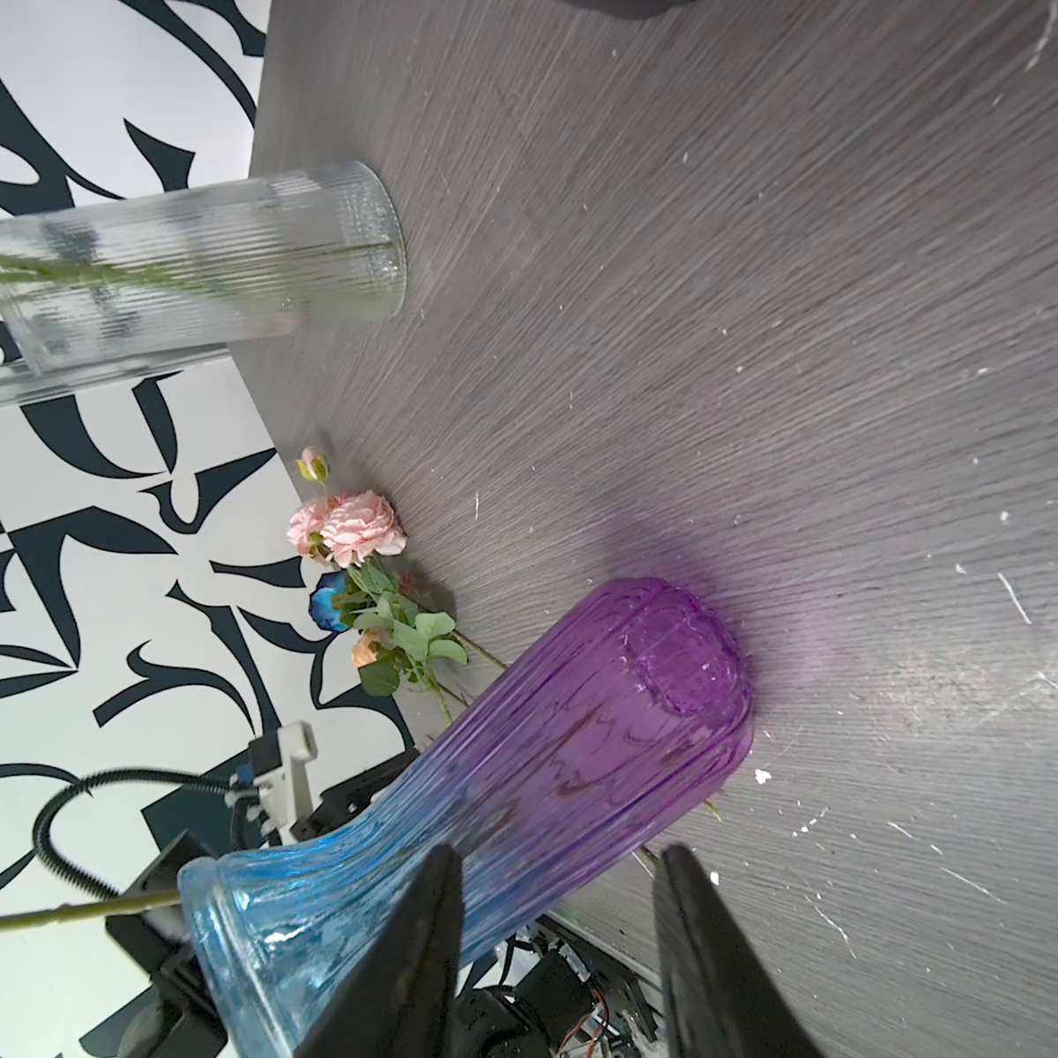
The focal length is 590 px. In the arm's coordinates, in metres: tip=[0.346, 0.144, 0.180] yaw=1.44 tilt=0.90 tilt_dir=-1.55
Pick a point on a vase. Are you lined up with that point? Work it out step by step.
Vase: pixel (578, 732)
Spot straight below the gripper: (971, 510)
Offset right in the image ≈ -0.080 m
Offset up in the image ≈ -0.103 m
Image right, in the arm's axes = (cos(yaw), sin(yaw)) = (cos(1.44), sin(1.44)) = (0.130, 0.991)
Image up, in the arm's axes = (-sin(yaw), cos(yaw)) = (-0.991, 0.130)
Move = offset right × image right + offset up × image up = -0.080 × (0.130, 0.991) + (-0.103) × (-0.991, 0.130) = (0.092, -0.093) m
New position = tip + move = (0.346, 0.144) + (0.092, -0.093) = (0.438, 0.051) m
Distance to move = √(0.092² + (-0.093)²) = 0.131 m
Lined up (within 0.02 m)? 0.131 ≥ 0.02, so no
